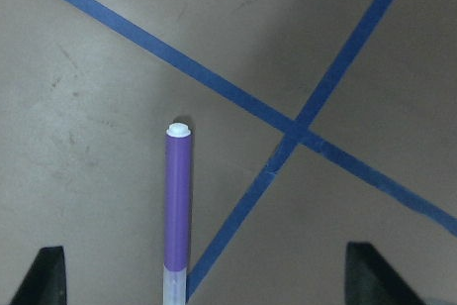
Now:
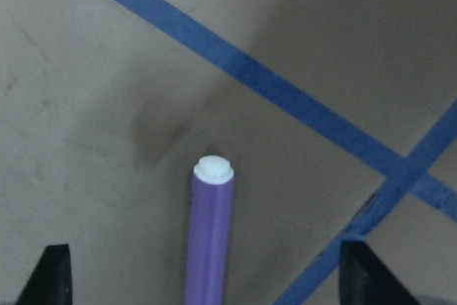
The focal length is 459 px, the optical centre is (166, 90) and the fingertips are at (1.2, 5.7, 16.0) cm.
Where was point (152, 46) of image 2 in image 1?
[139, 57]
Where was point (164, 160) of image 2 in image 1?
[149, 127]
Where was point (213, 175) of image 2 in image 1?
[176, 133]
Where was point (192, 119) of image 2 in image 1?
[164, 100]
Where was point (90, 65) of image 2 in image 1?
[102, 70]
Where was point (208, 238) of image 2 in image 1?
[176, 174]
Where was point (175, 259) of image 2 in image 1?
[158, 194]
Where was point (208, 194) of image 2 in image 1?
[174, 144]
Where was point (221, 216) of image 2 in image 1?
[183, 159]
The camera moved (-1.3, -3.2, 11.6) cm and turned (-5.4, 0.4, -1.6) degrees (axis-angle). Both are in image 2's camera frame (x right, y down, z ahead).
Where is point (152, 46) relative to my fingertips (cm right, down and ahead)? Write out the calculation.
Same point in image 1: (139, 57)
Lens distortion: small
Without the rotation = (139, 57) rotated by (5.4, -0.4, 1.6) degrees = (137, 12)
Parallax in y = 12 − 46 = -34 px
Pixels from centre = 12 − 90 = -78 px
Depth = (focal length × move down − pixels from centre × move ahead) / parallax = (459 × (-3.2) − (-78) × 11.6) / (-34) = (-1468.8 − (-904.8)) / (-34) = -564 / (-34) = 16.6 cm
Right of the camera = (x − centre x) × depth / focal length = (152 − 166) × 16.6 / 459 = -0.5 cm
Down from the camera = (y − centre y) × depth / focal length = (46 − 90) × 16.6 / 459 = -1.6 cm
From the fingertips = (right, down, depth) − fingertips = (-0.5, -1.6, 16.6) − (1.2, 5.7, 16.0) = (-1.7, -7.3, 0.6) cm
Between the fingers? no
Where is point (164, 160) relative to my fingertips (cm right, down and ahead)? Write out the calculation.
Same point in image 1: (149, 127)
Lens distortion: small
Without the rotation = (149, 127) rotated by (5.4, -0.4, 1.6) degrees = (145, 83)
Parallax in y = 83 − 160 = -77 px
Pixels from centre = 83 − 90 = -7 px
Depth = (focal length × move down − pixels from centre × move ahead) / parallax = (459 × (-3.2) − (-7) × 11.6) / (-77) = (-1468.8 − (-81.2)) / (-77) = -1387.6 / (-77) = 18.0 cm
Right of the camera = (x − centre x) × depth / focal length = (164 − 166) × 18.0 / 459 = -0.1 cm
Down from the camera = (y − centre y) × depth / focal length = (160 − 90) × 18.0 / 459 = 2.7 cm
From the fingertips = (right, down, depth) − fingertips = (-0.1, 2.7, 18.0) − (1.2, 5.7, 16.0) = (-1.3, -3.0, 2.0) cm
Between the fingers? no
